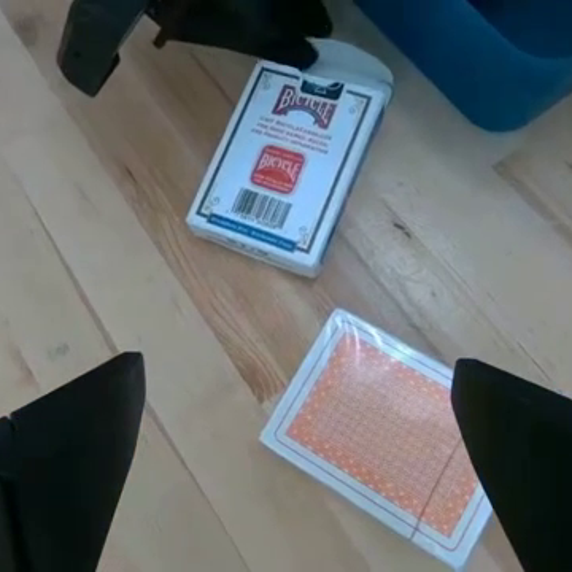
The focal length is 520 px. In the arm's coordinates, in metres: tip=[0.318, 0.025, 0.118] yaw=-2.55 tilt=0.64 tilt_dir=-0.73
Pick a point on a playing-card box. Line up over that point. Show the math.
Playing-card box: pixel (363, 426)
Spot straight below the gripper: (324, 401)
Gap right in the picture ≈ 0.015 m
Gap up in the picture ≈ -0.010 m
Picture right, in the arm's axes = (cos(yaw), sin(yaw)) = (cos(-2.55), sin(-2.55)) = (-0.830, -0.558)
Picture up, in the arm's axes = (-sin(yaw), cos(yaw)) = (0.558, -0.830)
Move = gap right * picture right + gap up * picture up = 0.015 * (-0.830, -0.558) + (-0.010) * (0.558, -0.830) = (-0.018, 0.000) m
Goal = tip + move = (0.318, 0.025) + (-0.018, 0.000) = (0.300, 0.025) m
Distance to move = sqrt((-0.018)^2 + 0.000^2) = 0.018 m
Lined up before the move (within 0.02 m)? 0.018 < 0.02, so yes
